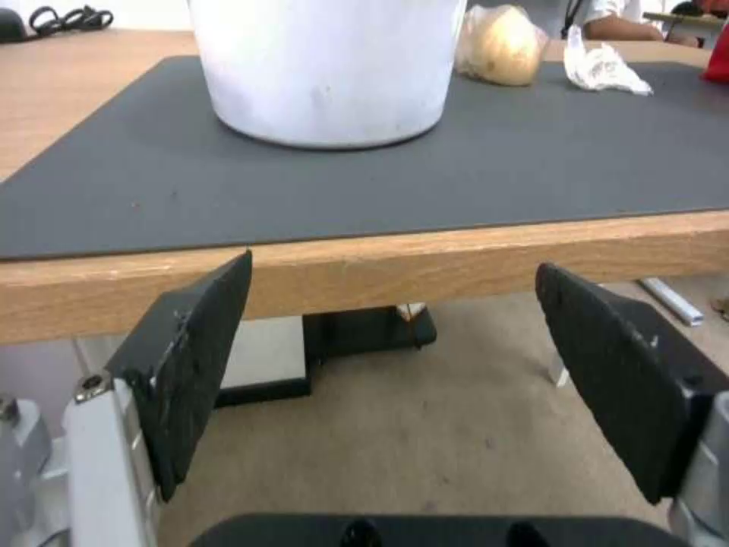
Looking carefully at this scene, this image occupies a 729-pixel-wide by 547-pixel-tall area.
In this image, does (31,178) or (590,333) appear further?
(31,178)

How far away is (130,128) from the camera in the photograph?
0.885ft

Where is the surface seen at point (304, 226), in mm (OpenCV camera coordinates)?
(-29, -18, 178)

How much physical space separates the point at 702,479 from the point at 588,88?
0.424 metres

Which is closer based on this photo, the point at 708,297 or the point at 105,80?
the point at 105,80

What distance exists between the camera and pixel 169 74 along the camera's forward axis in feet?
1.315

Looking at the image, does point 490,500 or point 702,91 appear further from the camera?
point 490,500

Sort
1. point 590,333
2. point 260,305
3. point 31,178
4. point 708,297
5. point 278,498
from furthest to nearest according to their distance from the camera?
point 708,297 → point 278,498 → point 31,178 → point 260,305 → point 590,333

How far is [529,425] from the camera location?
1065 mm

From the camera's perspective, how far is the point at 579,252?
0.184 meters

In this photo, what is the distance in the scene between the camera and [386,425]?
1.053m

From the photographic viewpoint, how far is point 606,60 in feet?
1.390

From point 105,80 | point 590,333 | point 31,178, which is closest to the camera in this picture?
point 590,333

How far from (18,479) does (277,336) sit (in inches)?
39.28

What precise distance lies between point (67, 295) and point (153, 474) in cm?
10.5

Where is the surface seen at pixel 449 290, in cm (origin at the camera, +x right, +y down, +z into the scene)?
(4.1, 0.5, 17.9)

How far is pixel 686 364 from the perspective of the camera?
78 mm

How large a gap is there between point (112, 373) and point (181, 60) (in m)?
0.475

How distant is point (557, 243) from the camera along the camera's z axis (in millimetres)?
180

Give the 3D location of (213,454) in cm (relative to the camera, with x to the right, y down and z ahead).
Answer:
(-40.5, 36.0, 99.1)

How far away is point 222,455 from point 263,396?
0.535ft

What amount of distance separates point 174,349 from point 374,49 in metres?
0.185

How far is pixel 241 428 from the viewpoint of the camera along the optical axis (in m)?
1.043
